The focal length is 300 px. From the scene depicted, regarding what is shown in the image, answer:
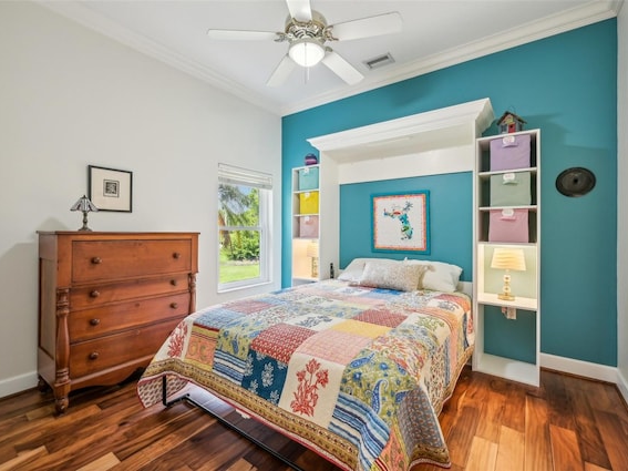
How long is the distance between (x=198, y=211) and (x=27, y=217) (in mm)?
1378

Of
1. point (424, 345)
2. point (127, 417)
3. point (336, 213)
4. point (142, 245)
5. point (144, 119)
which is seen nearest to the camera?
point (424, 345)

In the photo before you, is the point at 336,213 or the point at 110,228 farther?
the point at 336,213

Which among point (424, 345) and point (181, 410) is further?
point (181, 410)

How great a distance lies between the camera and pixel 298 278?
379 cm

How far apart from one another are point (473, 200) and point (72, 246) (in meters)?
3.02

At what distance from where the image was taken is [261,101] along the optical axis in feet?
12.9

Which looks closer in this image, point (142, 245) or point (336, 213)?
point (142, 245)

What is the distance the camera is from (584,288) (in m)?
2.39

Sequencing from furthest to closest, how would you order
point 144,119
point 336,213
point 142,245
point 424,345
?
1. point 336,213
2. point 144,119
3. point 142,245
4. point 424,345

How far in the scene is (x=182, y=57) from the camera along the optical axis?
9.91 feet

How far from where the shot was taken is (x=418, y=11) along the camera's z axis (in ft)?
7.84

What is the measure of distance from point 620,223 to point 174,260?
347 centimetres

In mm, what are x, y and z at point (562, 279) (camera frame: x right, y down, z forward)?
(2054, 367, 2474)

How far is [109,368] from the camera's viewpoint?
2.14 meters

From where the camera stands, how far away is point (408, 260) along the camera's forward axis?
120 inches

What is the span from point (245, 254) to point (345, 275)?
1.40 m

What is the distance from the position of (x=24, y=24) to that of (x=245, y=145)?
205 centimetres

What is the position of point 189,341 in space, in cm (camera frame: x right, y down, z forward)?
(-78, 67, 190)

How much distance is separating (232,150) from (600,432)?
12.8 ft

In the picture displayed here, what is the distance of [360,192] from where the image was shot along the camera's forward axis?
3.64 meters

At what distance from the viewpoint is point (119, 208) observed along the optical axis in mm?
2641

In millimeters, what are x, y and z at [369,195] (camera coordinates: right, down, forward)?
(658, -472, 3559)
